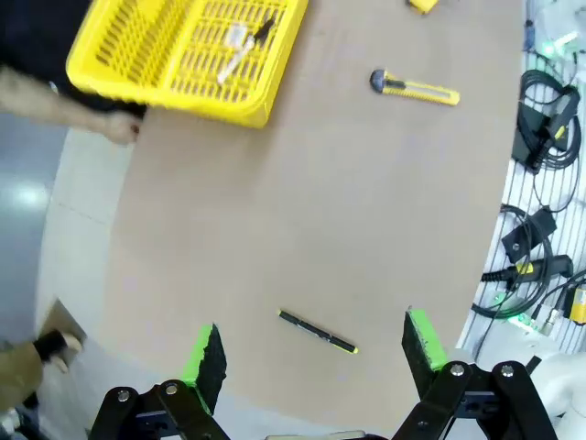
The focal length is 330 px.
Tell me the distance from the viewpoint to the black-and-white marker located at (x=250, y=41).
About 0.465 meters.
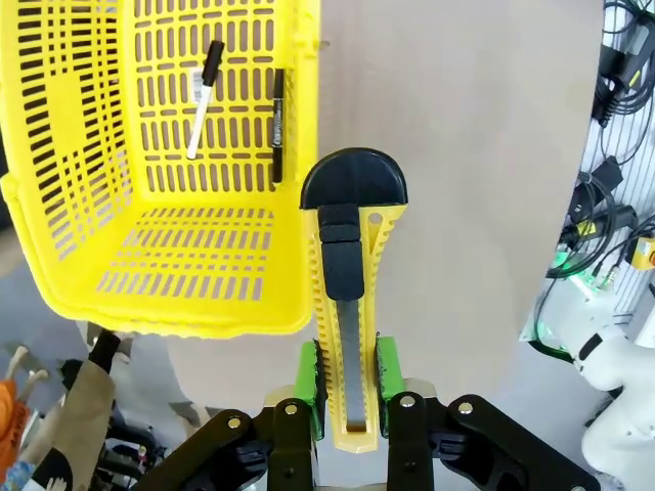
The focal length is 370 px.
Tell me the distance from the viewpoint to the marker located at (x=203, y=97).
About 0.360 meters.
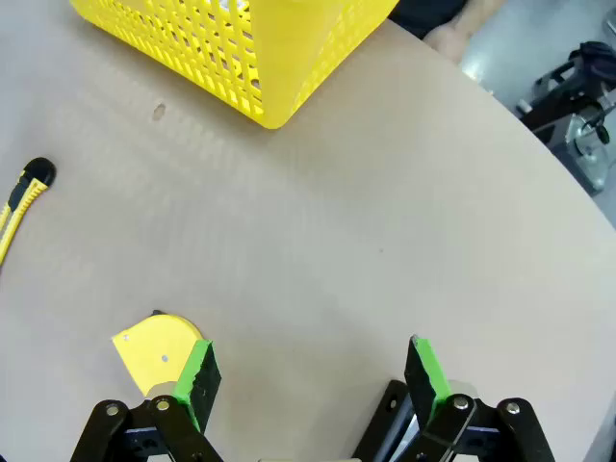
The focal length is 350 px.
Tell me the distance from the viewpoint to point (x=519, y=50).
About 1.659 meters.
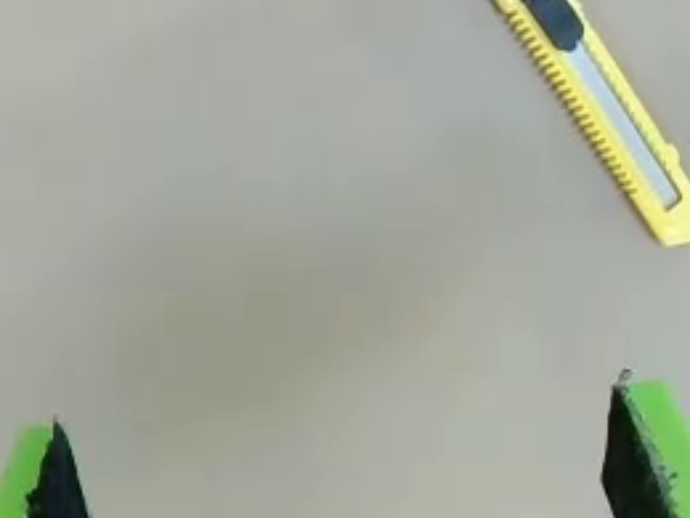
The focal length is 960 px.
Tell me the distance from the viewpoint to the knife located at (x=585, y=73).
About 0.348 meters.
